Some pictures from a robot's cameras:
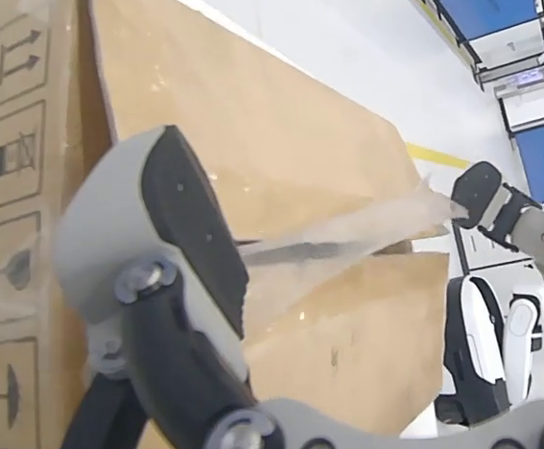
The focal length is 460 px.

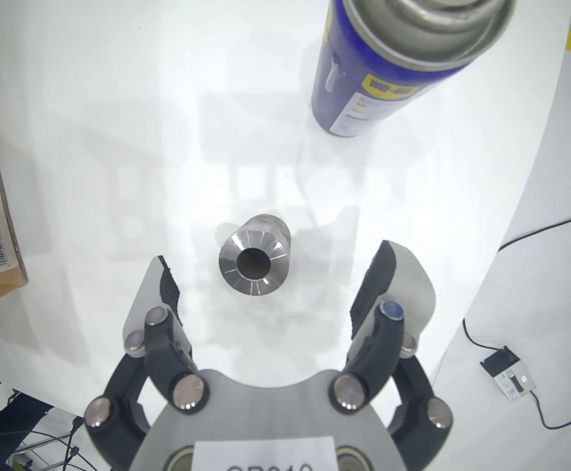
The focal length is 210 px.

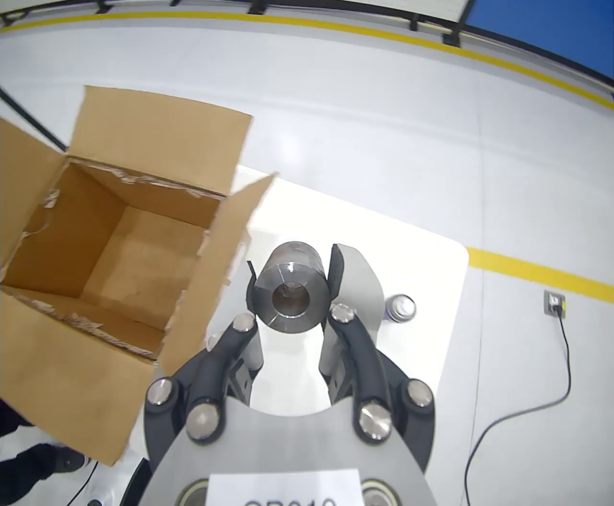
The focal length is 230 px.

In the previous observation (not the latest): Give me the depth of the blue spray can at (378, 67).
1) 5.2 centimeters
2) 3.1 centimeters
1) 5.2 centimeters
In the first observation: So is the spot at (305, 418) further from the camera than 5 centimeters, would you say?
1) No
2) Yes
2) Yes
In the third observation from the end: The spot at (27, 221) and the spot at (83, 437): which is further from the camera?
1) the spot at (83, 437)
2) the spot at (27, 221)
2) the spot at (27, 221)
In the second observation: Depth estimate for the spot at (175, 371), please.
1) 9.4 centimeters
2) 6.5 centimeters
2) 6.5 centimeters
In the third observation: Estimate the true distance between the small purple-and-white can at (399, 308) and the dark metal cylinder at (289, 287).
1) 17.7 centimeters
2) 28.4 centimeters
2) 28.4 centimeters
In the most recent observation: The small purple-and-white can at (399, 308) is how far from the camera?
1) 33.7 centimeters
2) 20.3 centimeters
1) 33.7 centimeters
